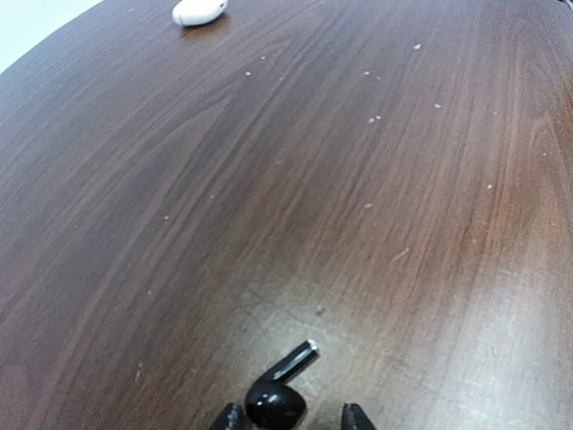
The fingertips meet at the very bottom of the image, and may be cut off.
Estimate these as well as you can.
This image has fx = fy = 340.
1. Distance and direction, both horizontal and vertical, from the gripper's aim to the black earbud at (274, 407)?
Left: 6 millimetres; up: 2 millimetres
